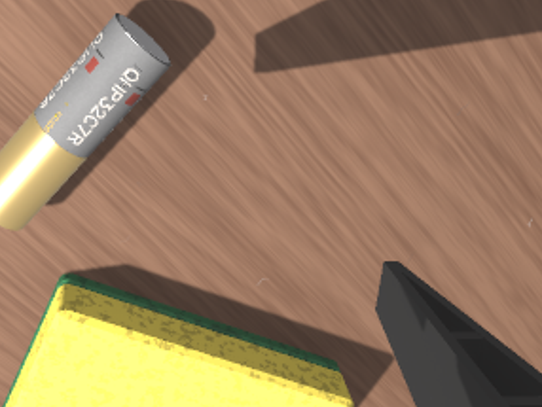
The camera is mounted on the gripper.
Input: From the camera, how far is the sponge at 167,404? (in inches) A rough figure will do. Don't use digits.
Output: Ten inches.
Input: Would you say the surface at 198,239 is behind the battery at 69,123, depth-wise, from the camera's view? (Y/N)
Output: Y.
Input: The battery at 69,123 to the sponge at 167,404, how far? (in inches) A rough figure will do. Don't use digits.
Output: Four inches.
